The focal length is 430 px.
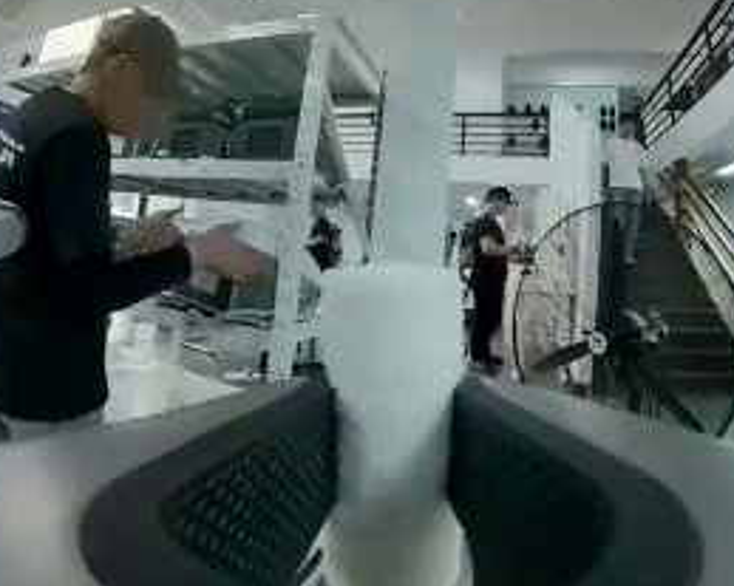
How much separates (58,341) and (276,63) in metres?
1.058

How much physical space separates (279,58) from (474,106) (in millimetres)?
5953

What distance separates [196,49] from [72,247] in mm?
866

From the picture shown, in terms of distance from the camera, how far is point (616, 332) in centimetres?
107.1

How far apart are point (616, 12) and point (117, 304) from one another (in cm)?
687.6

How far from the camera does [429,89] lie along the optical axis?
133.0 cm

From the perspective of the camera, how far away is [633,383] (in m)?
1.123

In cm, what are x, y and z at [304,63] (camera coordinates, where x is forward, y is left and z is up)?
(128.2, 22.3, 75.0)

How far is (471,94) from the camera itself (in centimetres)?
632.7

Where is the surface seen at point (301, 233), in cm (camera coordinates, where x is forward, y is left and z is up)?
(103.4, 15.9, 14.0)

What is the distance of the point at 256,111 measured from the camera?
120.3 centimetres

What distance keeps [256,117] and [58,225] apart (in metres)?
0.698

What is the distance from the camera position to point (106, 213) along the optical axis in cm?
75.4

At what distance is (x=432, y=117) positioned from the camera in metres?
1.336

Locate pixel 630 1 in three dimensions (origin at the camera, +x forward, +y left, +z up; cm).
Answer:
(450.6, -383.2, 403.9)

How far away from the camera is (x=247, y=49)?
1.197 metres

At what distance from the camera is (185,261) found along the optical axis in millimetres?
881

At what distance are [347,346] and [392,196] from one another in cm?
133.1
